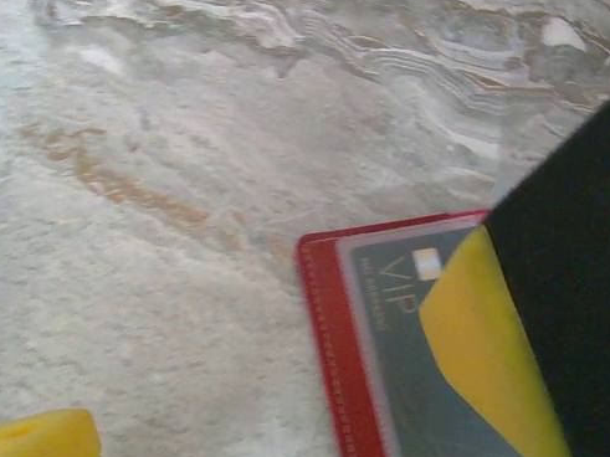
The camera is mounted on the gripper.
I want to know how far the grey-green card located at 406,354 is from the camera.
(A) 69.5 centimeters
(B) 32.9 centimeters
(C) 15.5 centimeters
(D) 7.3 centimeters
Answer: C
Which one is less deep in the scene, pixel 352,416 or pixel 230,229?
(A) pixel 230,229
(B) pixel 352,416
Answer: B
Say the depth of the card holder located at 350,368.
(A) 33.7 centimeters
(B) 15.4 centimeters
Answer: B
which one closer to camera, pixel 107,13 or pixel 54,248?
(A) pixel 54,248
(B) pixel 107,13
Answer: A
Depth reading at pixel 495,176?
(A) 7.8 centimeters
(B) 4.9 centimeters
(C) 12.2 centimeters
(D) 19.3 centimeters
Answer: D
